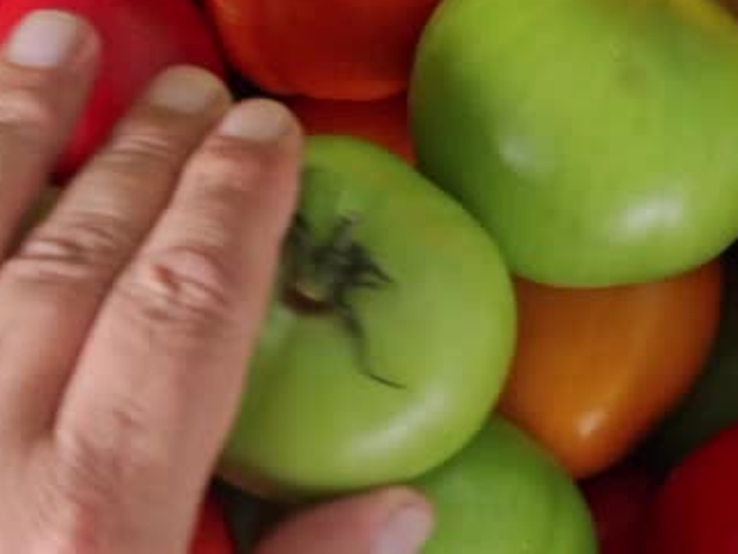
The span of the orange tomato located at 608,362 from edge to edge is 56 millimeters.
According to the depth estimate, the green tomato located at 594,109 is 458 millimeters from the camera.
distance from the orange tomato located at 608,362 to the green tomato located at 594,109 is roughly 78 millimeters
